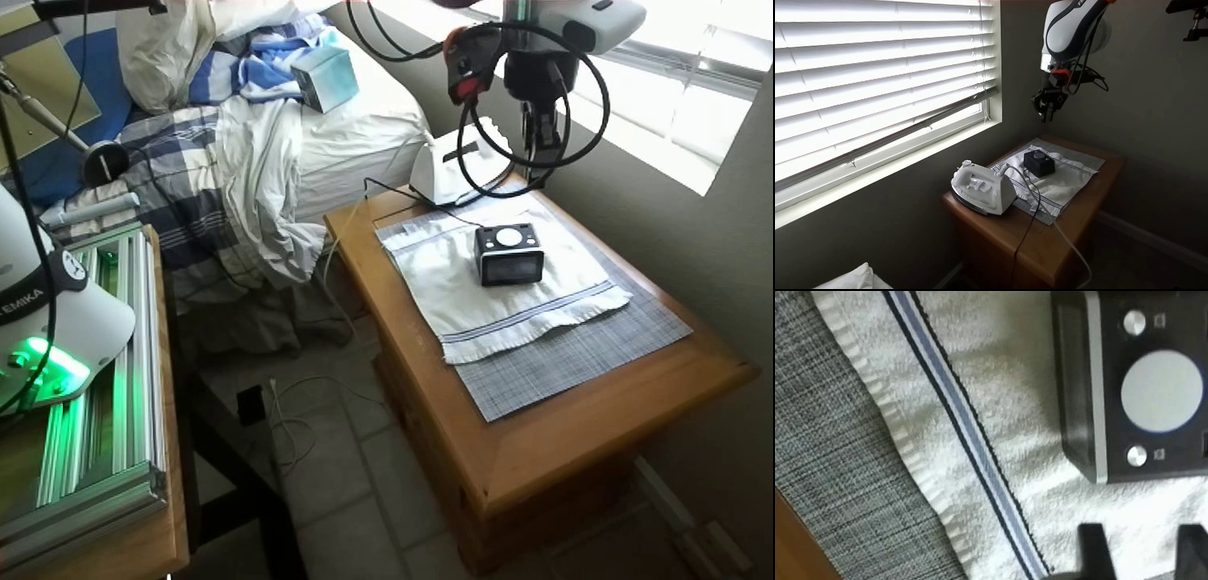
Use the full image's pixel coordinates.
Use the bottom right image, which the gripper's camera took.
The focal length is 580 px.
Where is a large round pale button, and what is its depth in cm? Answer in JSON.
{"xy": [1162, 391], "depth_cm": 27.7}
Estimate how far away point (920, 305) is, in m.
0.325
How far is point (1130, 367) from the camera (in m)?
0.273
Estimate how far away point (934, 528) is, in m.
0.385
